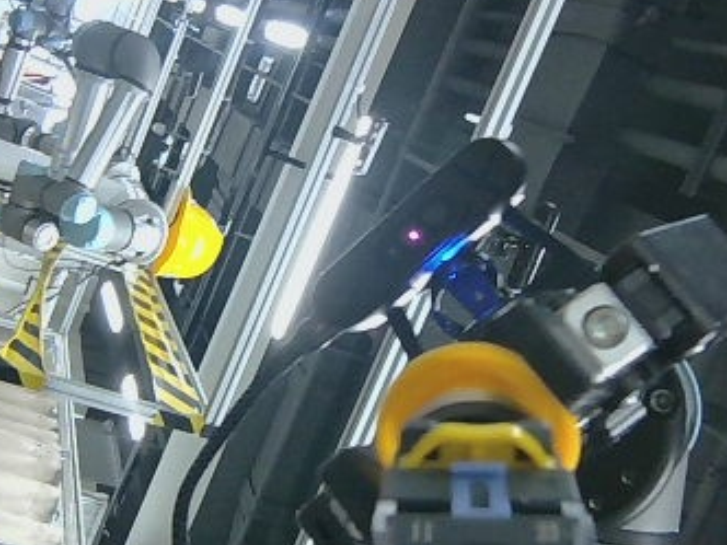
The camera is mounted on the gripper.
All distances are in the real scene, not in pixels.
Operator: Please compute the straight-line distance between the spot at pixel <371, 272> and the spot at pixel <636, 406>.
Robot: approx. 11.6 centimeters
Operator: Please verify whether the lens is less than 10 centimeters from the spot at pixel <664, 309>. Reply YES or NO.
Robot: NO
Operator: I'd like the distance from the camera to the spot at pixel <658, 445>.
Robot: approx. 29.6 centimeters
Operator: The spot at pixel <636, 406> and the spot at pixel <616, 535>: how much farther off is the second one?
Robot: approx. 7.8 centimeters
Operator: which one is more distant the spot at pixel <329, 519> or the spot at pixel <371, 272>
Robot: the spot at pixel <371, 272>
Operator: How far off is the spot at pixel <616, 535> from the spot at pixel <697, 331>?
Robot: approx. 13.1 centimeters
